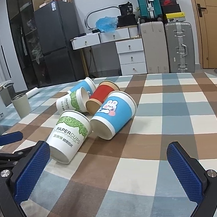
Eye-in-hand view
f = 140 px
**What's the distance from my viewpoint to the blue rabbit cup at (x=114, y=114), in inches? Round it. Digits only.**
10

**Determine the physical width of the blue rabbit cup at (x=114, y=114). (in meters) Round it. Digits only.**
0.06

